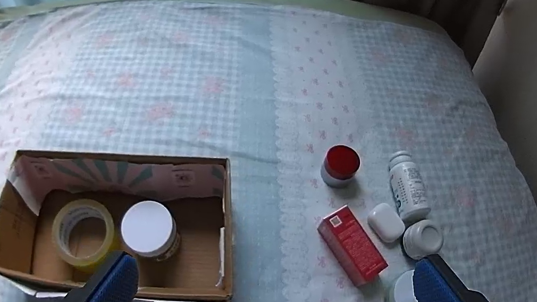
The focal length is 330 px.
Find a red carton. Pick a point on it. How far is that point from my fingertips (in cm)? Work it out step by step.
Where the fingertips would meet: at (276, 248), depth ≈ 13.1 cm
Red carton: at (340, 229), depth ≈ 42.4 cm
Ahead = object depth - fingertip depth = 42.4 - 13.1 = 29.3 cm
Right of the fingertips ≈ 8.4 cm
Down from the fingertips ≈ 5.3 cm
Total distance = √(ahead² + right² + down²) = √(29.3² + 8.4² + 5.3²) = 30.9 cm
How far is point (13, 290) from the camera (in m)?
0.34
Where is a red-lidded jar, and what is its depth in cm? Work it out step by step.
Position in the image: (340, 166)
Edges: (330, 185), (349, 147)
Size in pixels = √((349 - 330)² + (185 - 147)²) = 42 px
Actual size ≈ 6.5 cm
Distance from the camera = focal length × actual size / size in pixels = 330 × 6.5 / 42 = 51.1 cm
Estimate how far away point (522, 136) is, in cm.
69.5
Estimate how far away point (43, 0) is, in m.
0.88
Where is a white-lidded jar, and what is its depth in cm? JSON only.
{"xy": [148, 226], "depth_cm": 37.7}
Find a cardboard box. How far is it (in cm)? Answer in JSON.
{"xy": [53, 183], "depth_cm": 41.3}
